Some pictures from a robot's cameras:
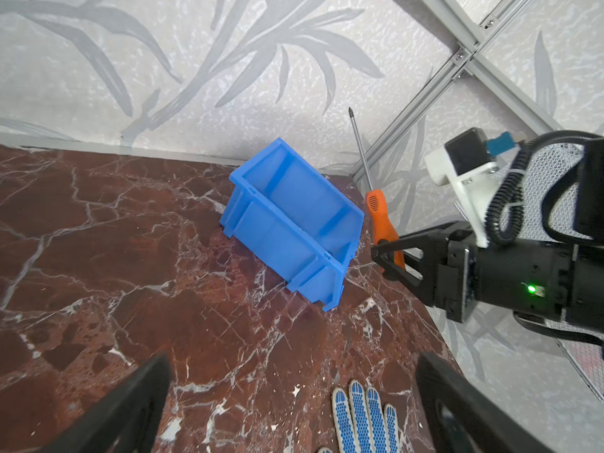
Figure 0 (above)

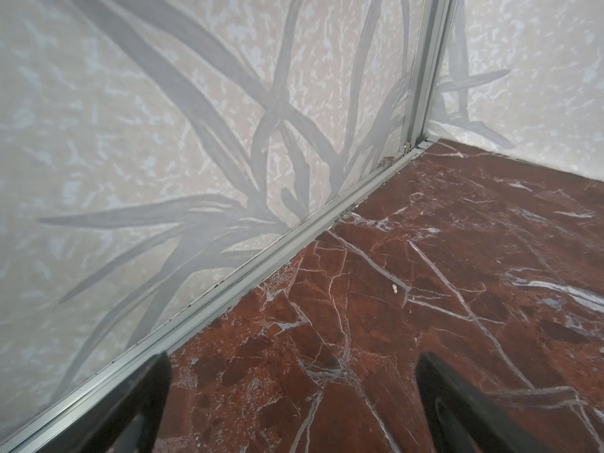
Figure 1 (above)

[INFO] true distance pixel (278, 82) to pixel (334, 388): 26.7 cm
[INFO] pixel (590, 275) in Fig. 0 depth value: 17.7 cm
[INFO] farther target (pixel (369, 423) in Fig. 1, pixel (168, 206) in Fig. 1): Pixel (168, 206) in Fig. 1
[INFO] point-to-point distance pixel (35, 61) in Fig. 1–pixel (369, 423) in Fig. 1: 29.9 cm
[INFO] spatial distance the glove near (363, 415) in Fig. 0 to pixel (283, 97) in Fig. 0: 52.3 cm
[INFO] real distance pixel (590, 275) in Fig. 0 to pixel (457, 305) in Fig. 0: 8.1 cm
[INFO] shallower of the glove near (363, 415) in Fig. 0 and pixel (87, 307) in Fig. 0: Pixel (87, 307) in Fig. 0
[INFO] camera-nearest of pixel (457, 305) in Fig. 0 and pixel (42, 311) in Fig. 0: Pixel (457, 305) in Fig. 0
